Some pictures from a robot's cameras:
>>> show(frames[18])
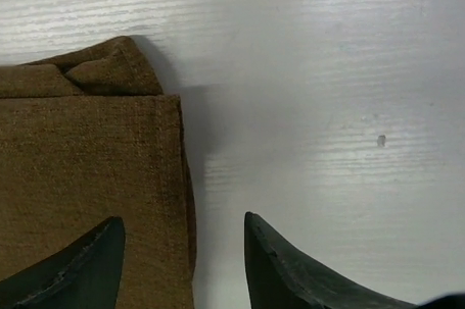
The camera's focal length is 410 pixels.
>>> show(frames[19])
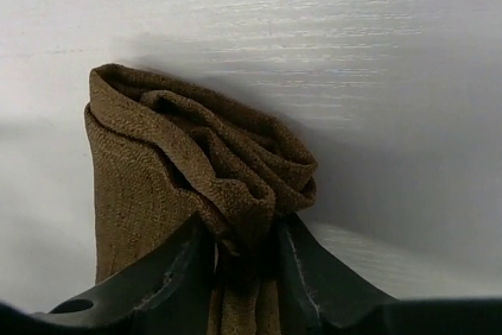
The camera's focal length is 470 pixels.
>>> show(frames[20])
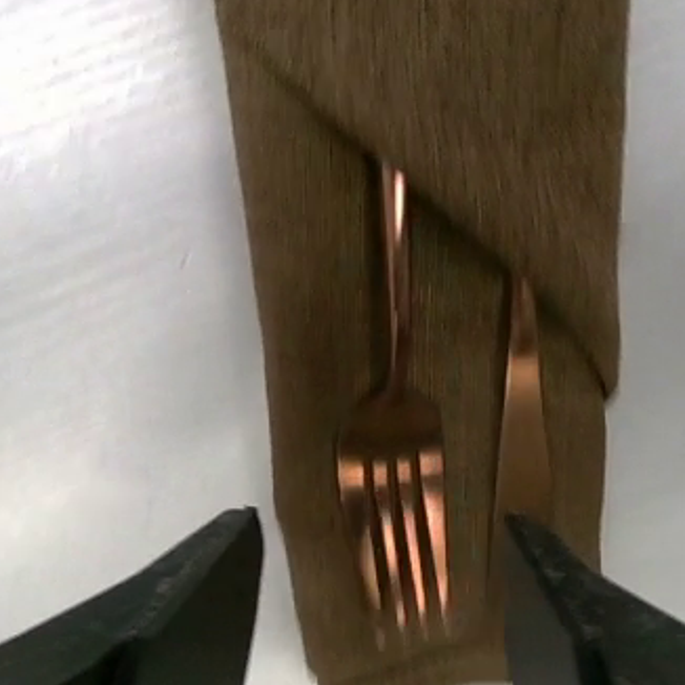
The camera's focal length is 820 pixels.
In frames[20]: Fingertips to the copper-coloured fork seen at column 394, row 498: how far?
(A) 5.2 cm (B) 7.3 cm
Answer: (A)
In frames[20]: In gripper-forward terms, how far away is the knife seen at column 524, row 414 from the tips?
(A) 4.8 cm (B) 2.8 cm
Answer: (A)
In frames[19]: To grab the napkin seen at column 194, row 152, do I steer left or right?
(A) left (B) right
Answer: (A)
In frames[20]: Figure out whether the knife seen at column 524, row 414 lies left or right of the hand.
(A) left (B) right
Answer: (B)
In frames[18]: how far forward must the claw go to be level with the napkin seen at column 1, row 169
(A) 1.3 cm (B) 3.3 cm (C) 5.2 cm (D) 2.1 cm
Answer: (C)
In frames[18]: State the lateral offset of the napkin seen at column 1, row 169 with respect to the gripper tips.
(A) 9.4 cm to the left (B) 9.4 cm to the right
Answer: (A)
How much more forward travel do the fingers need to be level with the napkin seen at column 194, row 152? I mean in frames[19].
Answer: 0.8 cm
